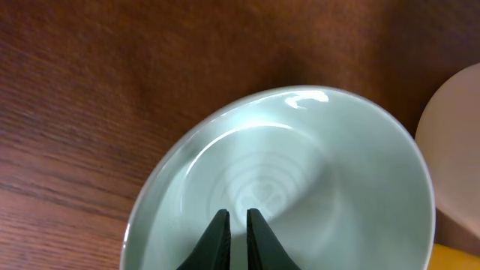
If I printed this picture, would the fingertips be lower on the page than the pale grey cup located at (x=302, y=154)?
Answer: Yes.
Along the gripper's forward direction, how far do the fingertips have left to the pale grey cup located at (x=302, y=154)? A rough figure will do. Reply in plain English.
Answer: Roughly 42 mm ahead of the tips.
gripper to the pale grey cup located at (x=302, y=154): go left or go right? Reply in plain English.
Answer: Right, I think.
